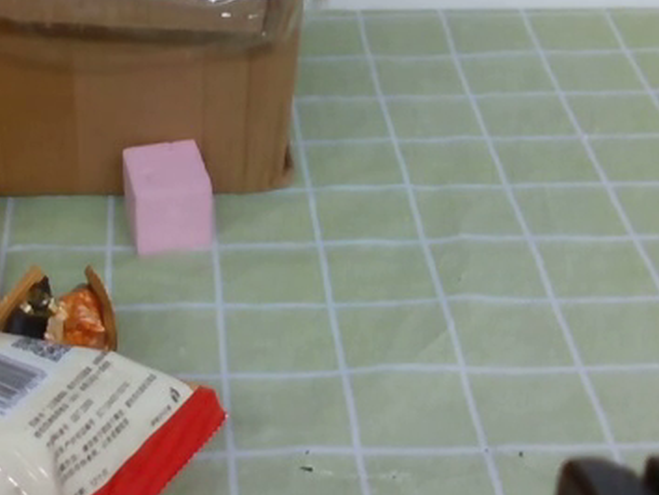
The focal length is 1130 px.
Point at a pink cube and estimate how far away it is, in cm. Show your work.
Position in the image: (166, 181)
Edge pixels: (162, 143), (175, 250)
Size in the image = sqrt((175 - 162)^2 + (250 - 143)^2) = 108 px
True size: about 5.1 cm
Distance = focal length * true size / size in the image = 1130 * 5.1 / 108 = 53.4 cm
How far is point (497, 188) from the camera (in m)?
0.565
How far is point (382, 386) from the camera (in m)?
0.466
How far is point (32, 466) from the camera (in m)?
0.352
